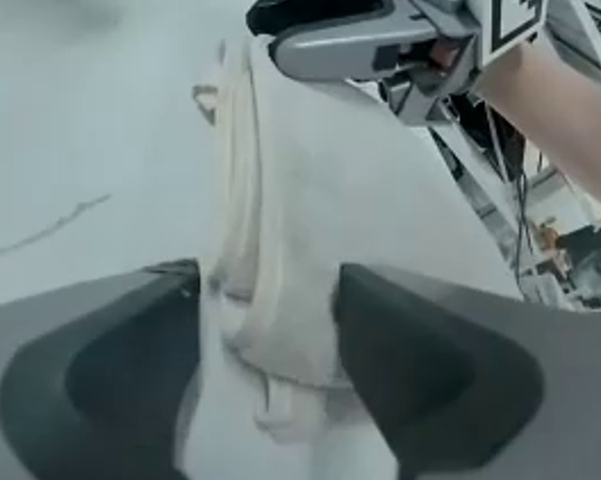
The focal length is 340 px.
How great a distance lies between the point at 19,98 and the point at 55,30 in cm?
4.7

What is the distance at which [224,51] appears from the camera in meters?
0.216

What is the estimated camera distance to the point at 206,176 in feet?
0.520

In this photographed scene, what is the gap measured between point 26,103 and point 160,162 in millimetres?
61

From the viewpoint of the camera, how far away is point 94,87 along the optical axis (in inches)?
4.86

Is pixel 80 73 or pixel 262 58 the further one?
pixel 262 58

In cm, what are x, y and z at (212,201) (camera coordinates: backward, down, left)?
(-15.5, -1.6, 4.0)

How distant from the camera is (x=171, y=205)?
0.138m

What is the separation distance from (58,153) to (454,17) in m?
0.220

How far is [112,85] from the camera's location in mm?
132

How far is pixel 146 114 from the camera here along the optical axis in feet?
0.469

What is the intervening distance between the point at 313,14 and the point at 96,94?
0.159m

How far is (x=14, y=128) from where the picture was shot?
93mm

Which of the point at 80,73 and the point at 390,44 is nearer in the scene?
the point at 80,73

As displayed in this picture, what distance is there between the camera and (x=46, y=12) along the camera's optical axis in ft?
0.362

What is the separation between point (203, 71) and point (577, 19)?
1.711 m

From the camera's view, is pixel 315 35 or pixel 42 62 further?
pixel 315 35

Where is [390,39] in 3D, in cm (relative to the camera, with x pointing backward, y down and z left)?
(-17.0, -11.0, -5.5)

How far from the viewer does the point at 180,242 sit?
13.5cm

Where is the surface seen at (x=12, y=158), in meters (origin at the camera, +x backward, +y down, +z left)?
(-0.091, -0.019, 0.095)

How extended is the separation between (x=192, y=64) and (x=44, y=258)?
14.6 centimetres
